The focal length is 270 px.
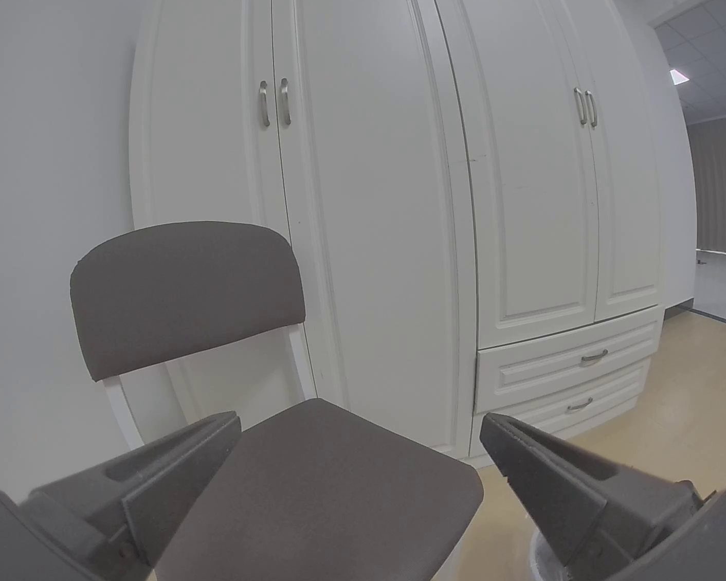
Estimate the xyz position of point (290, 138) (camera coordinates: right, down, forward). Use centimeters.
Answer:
(-15.0, -31.7, 49.8)

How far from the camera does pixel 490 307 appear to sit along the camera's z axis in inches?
23.65

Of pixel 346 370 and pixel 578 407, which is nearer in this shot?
pixel 346 370

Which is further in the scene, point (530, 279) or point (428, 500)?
point (530, 279)

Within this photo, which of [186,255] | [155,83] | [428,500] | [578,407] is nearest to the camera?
[428,500]

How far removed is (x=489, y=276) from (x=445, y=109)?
39.0 centimetres

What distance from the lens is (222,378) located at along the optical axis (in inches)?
23.49

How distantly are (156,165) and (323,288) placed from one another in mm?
498

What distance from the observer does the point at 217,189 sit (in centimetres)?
51.0

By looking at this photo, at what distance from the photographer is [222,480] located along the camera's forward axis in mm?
305

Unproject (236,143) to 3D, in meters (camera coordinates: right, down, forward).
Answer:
(-0.270, -0.316, 0.492)

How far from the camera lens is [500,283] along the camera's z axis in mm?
590

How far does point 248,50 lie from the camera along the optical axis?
44.3 cm

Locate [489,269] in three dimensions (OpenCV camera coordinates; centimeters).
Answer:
(29.3, -4.9, 58.1)

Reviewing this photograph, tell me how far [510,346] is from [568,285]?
231 millimetres

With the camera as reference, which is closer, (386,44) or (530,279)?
(386,44)

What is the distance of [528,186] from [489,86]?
254 mm

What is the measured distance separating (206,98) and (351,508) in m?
0.796

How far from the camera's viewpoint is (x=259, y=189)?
51.7 cm

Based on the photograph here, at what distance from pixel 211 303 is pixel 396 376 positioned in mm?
441

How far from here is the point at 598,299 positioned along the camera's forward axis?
61.6cm

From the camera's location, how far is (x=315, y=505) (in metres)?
0.271

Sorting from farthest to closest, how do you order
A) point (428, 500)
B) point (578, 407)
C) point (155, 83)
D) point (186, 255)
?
point (578, 407) > point (155, 83) > point (186, 255) > point (428, 500)
